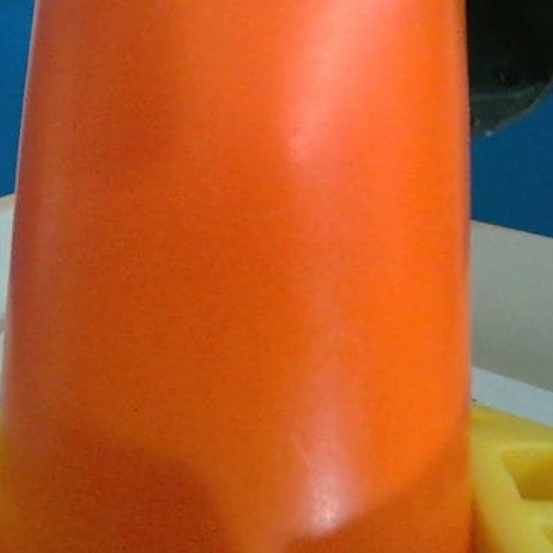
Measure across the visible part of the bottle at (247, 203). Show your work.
Physical span ≈ 4.9 cm
Edges: (15, 203), (467, 203)
Span in the image = 467 - 15 = 452 px
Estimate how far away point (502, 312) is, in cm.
59.4
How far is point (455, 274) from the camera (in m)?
0.062
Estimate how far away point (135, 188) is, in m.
0.054
